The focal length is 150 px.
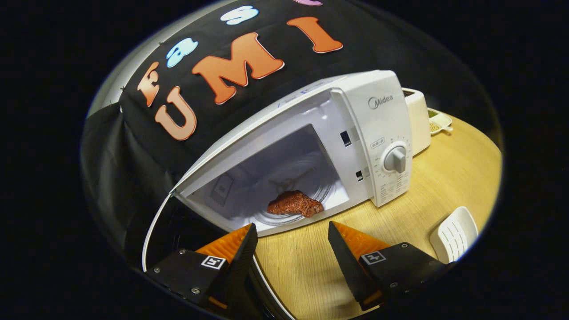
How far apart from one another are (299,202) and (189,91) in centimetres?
73.7

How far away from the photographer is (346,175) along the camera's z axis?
0.668 feet

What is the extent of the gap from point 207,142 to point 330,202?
69.6cm

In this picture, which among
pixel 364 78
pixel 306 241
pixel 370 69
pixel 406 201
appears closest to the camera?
pixel 364 78

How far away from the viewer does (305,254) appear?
23.5 cm

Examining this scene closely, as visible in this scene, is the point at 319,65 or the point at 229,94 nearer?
the point at 319,65

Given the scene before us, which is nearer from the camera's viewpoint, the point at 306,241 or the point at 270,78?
the point at 306,241

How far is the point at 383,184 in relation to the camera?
0.182 metres

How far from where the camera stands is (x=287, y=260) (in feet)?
0.786

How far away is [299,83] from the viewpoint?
52.1 centimetres

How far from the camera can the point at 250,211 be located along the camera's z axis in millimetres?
355

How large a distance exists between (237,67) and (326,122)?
1.918 ft

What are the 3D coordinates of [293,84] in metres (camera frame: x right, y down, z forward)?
(0.019, -0.395, 0.524)

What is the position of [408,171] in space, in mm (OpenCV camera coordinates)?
(184, 10, 169)

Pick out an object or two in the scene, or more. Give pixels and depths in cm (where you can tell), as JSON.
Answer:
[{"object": "wooden table", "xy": [444, 177]}, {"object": "white microwave", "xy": [382, 133], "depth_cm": 13.4}, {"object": "glass turntable", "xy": [306, 177]}, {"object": "small dish", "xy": [439, 122]}, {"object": "white appliance", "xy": [418, 120]}]

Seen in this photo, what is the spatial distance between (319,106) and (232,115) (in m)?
0.581

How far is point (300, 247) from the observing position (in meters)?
0.255

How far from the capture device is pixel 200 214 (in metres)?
0.232
